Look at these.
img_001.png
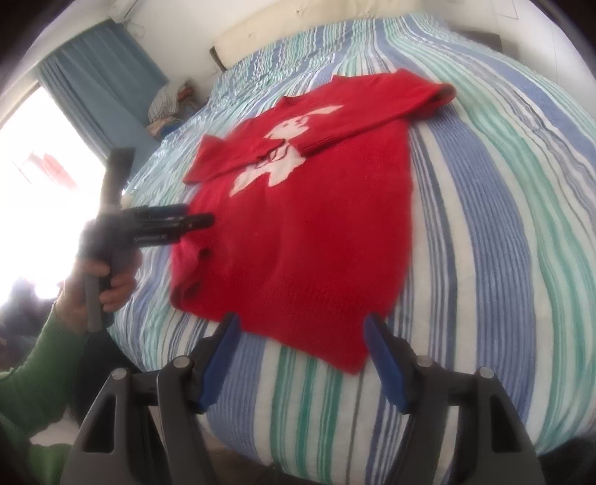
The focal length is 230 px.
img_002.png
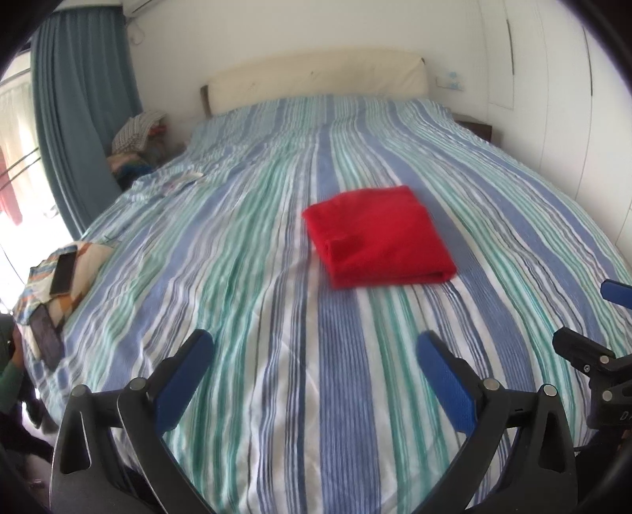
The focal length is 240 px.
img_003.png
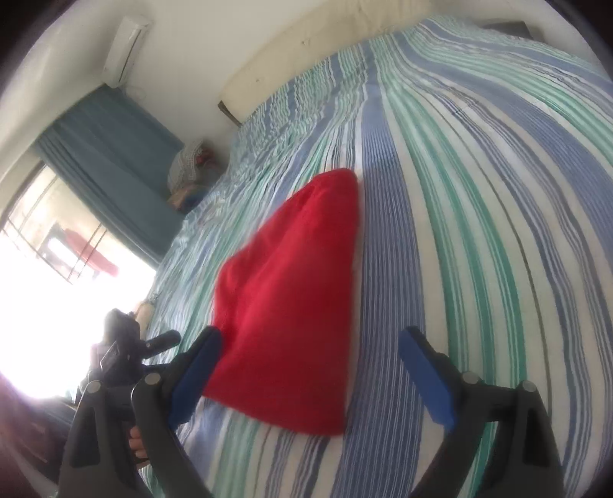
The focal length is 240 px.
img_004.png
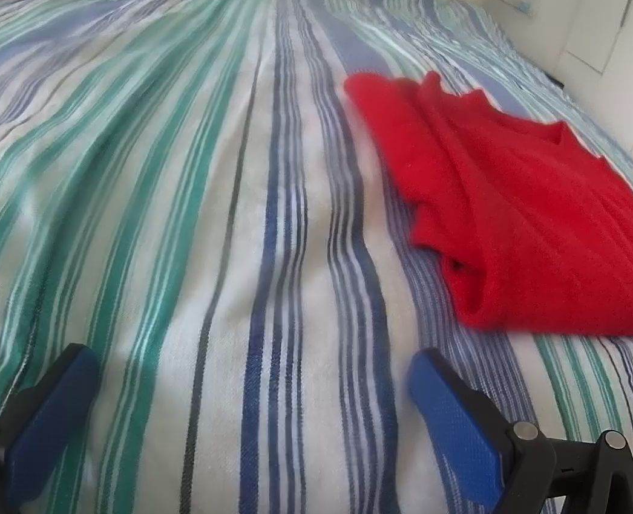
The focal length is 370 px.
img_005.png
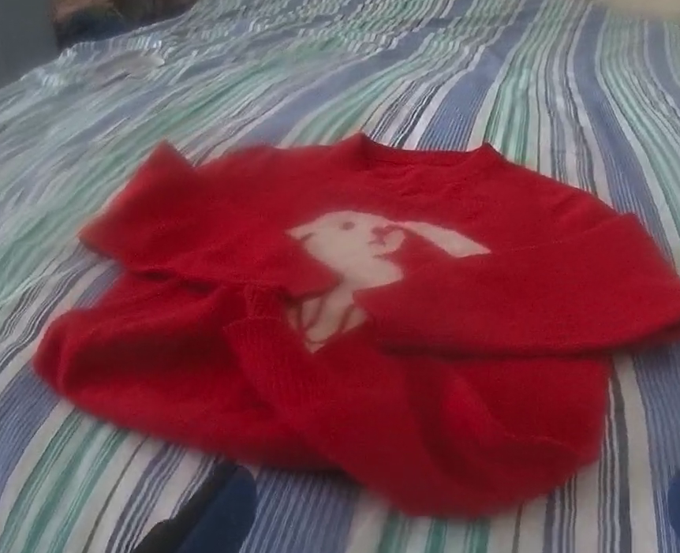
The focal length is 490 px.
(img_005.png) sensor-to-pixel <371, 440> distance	8.5 inches
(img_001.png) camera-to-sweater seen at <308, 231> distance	7.5 inches
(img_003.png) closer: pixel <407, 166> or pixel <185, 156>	pixel <407, 166>
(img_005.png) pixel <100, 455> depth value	9.5 inches
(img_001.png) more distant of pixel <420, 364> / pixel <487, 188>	pixel <487, 188>
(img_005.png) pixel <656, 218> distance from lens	15.2 inches
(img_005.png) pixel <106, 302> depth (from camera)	13.4 inches
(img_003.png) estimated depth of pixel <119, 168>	56.1 inches
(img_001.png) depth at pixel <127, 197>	28.4 inches
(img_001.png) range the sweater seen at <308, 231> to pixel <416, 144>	6.0 inches
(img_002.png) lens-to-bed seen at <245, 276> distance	14.0 inches
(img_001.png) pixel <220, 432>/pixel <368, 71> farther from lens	pixel <368, 71>
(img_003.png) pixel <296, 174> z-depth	17.0 inches
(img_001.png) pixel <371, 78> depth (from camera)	12.4 inches
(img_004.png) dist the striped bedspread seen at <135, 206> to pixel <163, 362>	2.4 inches
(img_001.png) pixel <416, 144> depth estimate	7.9 inches
